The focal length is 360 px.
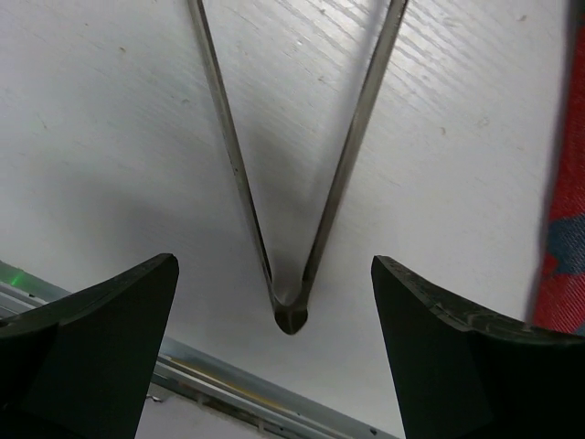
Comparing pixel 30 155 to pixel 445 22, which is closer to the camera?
pixel 445 22

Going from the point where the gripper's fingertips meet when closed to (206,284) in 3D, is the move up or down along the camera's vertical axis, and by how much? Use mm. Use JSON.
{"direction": "down", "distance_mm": 19}

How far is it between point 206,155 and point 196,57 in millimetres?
45

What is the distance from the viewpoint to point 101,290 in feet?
0.337

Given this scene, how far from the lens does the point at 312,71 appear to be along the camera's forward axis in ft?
0.531

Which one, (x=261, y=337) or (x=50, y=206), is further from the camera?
(x=261, y=337)

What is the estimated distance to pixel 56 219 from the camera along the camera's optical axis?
0.622ft

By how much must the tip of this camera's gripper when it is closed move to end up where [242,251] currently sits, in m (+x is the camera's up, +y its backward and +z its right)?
(0.001, -0.051, -0.018)

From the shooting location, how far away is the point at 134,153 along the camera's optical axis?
17.6cm

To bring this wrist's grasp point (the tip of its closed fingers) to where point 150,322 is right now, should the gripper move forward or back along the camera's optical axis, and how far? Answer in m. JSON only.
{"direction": "back", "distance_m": 0.025}

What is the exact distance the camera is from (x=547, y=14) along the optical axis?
154 millimetres

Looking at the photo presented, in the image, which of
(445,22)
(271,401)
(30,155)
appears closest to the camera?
(445,22)

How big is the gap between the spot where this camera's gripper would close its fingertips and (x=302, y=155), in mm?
59

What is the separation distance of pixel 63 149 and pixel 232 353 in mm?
153

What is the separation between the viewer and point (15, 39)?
15.4 centimetres

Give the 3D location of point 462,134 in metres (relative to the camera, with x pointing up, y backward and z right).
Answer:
(0.043, -0.175, 0.087)

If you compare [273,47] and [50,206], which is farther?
[50,206]

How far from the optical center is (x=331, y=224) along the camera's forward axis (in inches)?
7.64

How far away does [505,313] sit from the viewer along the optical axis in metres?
0.221

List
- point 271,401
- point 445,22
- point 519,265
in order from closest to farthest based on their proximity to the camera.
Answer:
point 445,22 < point 519,265 < point 271,401

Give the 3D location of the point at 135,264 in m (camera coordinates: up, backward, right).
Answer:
(-0.024, -0.202, -0.085)

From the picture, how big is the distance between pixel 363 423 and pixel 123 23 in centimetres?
28.9

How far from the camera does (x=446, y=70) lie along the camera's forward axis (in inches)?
6.41

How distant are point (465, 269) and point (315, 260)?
8.8 centimetres

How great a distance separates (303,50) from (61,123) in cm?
11.8

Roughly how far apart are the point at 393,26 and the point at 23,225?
21.0 cm

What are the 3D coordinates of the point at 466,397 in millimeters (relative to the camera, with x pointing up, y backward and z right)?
(-35, -72, 37)
